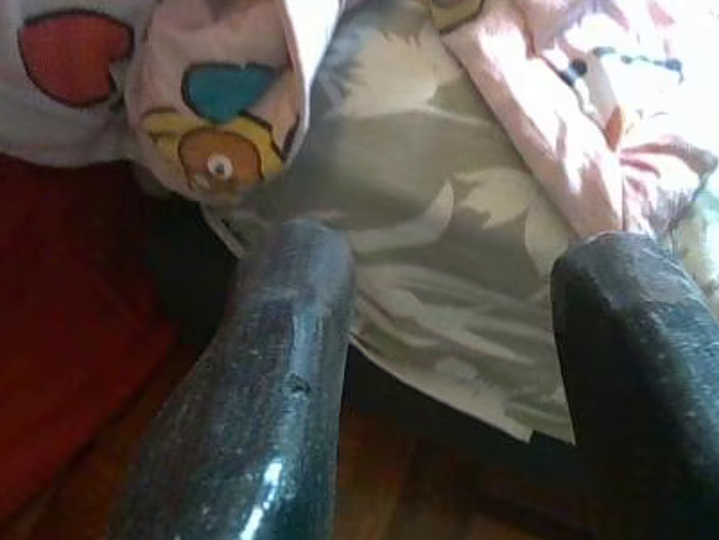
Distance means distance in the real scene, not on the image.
What's the as-the-crow-flies distance from point (452, 336) to point (228, 399)?
41.2 cm
what depth is point (316, 400) at
6.5 cm
Distance from camera: which is greater, point (558, 67) or point (418, 287)?
point (418, 287)
Of point (452, 336) and point (61, 124), which one is farther from the camera?
point (452, 336)
Looking at this photo, what's the depth of point (228, 399)?
6.3 cm
Is point (468, 198) in excess of 60 cm from the lens?
no
How far from point (468, 198) is point (558, 67)?
8.5 cm
